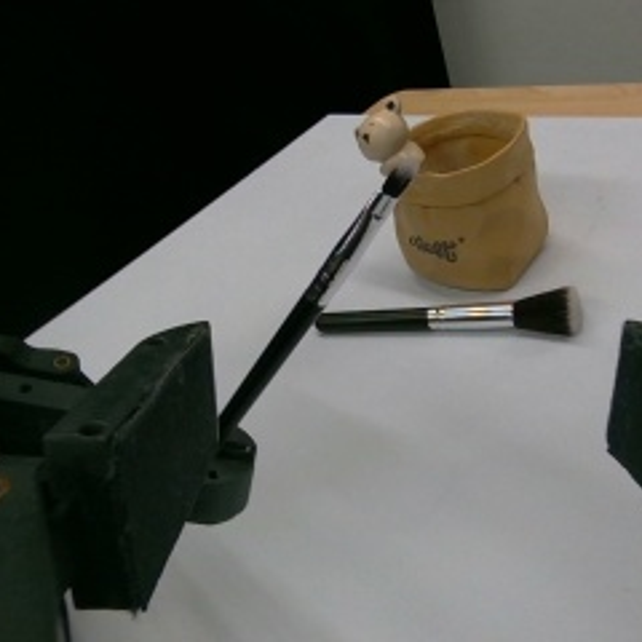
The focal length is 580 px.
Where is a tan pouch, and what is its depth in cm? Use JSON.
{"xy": [474, 201], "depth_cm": 28.3}
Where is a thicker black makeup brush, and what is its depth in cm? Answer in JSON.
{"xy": [453, 316], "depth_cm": 30.3}
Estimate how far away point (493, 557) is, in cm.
21.0
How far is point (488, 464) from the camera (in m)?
0.241
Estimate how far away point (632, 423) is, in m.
0.098
